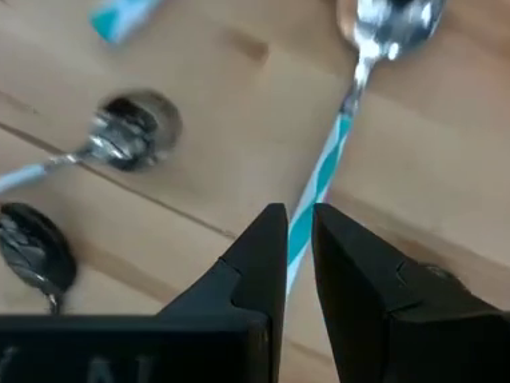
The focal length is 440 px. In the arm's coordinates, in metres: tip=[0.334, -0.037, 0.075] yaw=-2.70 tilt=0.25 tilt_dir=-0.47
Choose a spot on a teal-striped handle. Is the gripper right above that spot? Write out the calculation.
Teal-striped handle: at (318, 187)
Spot straight below the gripper: (319, 162)
Gap right in the image ≈ -0.001 m
Gap up in the image ≈ -0.011 m
Image right, in the arm's axes = (cos(yaw), sin(yaw)) = (cos(-2.70), sin(-2.70)) = (-0.904, -0.427)
Image up, in the arm's axes = (-sin(yaw), cos(yaw)) = (0.427, -0.904)
Move = gap right × image right + gap up × image up = -0.001 × (-0.904, -0.427) + (-0.011) × (0.427, -0.904) = (-0.004, 0.010) m
Target = tip + move = (0.334, -0.037) + (-0.004, 0.010) = (0.330, -0.027) m
Distance to move = √((-0.004)² + 0.010²) = 0.011 m
Lined up (within 0.02 m)? 0.011 < 0.02, so yes
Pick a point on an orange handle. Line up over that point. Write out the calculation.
Orange handle: at (42, 168)
Spot straight below the gripper: (319, 162)
Gap right in the image ≈ -0.129 m
Gap up in the image ≈ -0.006 m
Image right, in the arm's axes = (cos(yaw), sin(yaw)) = (cos(-2.70), sin(-2.70)) = (-0.904, -0.427)
Image up, in the arm's axes = (-sin(yaw), cos(yaw)) = (0.427, -0.904)
Move = gap right × image right + gap up × image up = -0.129 × (-0.904, -0.427) + (-0.006) × (0.427, -0.904) = (0.114, 0.061) m
Target = tip + move = (0.334, -0.037) + (0.114, 0.061) = (0.448, 0.024) m
Distance to move = √(0.114² + 0.061²) = 0.129 m
Lined up before the move (within 0.02 m)? 0.129 ≥ 0.02, so no
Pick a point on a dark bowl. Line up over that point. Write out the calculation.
Dark bowl: at (35, 247)
Spot straight below the gripper: (319, 162)
Gap right in the image ≈ -0.123 m
Gap up in the image ≈ -0.038 m
Image right, in the arm's axes = (cos(yaw), sin(yaw)) = (cos(-2.70), sin(-2.70)) = (-0.904, -0.427)
Image up, in the arm's axes = (-sin(yaw), cos(yaw)) = (0.427, -0.904)
Move = gap right × image right + gap up × image up = -0.123 × (-0.904, -0.427) + (-0.038) × (0.427, -0.904) = (0.095, 0.087) m
Target = tip + move = (0.334, -0.037) + (0.095, 0.087) = (0.429, 0.050) m
Distance to move = √(0.095² + 0.087²) = 0.129 m
Lined up before the move (within 0.02 m)? 0.129 ≥ 0.02, so no
